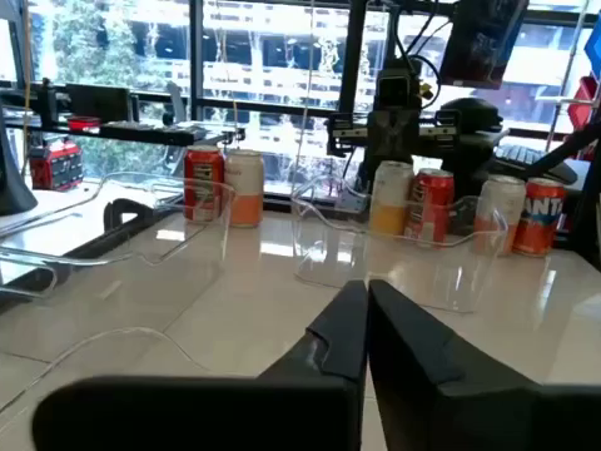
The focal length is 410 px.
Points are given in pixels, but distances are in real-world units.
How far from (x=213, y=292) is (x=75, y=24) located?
11.230ft

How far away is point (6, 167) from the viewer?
130.2cm

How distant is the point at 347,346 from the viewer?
6.8cm

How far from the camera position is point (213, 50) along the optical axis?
11.159 feet

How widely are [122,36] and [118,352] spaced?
134.40 inches

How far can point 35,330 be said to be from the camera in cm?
36.3

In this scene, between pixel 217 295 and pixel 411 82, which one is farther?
pixel 411 82

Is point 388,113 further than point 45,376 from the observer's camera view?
Yes

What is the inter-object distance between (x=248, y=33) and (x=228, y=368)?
11.182 feet

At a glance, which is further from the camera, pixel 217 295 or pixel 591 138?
pixel 591 138

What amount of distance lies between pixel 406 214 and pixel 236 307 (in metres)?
0.290

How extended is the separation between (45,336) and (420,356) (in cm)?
38.7

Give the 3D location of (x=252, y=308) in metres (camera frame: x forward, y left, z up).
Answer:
(0.438, 0.051, -0.090)

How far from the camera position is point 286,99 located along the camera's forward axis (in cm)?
340.1

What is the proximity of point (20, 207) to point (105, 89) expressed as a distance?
1145mm

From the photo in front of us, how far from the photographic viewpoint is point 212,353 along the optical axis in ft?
1.191

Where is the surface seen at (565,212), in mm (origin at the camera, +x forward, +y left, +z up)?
(719, -485, 24)

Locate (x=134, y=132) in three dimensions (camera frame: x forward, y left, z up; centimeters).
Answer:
(215.7, 86.8, 48.9)

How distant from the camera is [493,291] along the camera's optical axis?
0.514 meters

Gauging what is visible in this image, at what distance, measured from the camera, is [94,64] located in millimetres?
3166

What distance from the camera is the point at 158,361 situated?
0.348 m

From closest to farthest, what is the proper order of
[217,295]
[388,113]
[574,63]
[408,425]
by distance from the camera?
[408,425], [217,295], [388,113], [574,63]

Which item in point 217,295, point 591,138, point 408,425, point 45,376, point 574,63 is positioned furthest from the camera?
point 574,63
